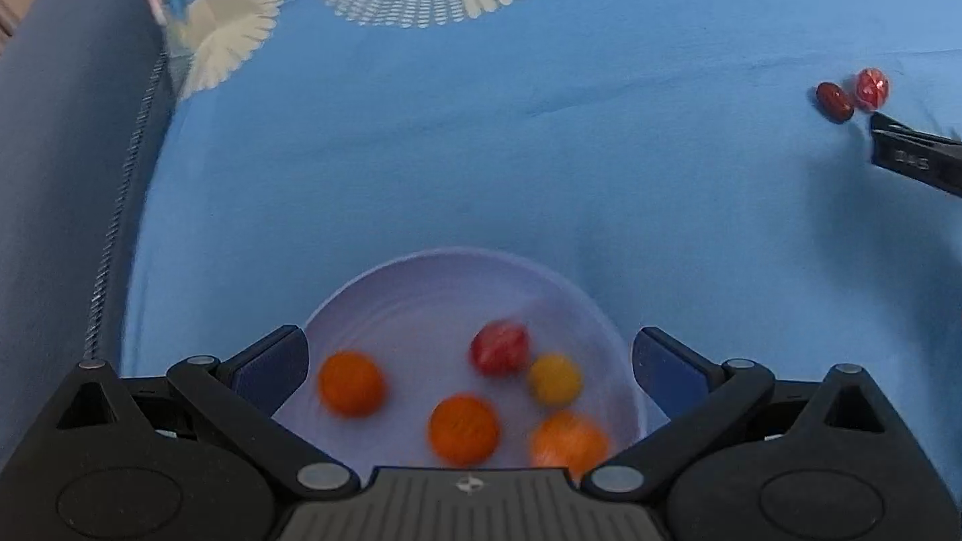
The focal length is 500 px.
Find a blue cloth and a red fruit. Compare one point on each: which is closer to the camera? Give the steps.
Blue cloth: at (624, 129), depth ~ 32.1 cm
Red fruit: at (501, 344), depth ~ 24.7 cm
Compare the depths: 24.7 < 32.1
Closer to the camera: red fruit
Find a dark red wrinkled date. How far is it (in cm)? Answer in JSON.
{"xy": [837, 105], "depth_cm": 27.9}
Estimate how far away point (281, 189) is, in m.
0.354
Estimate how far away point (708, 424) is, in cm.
7.1
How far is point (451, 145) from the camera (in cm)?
34.4
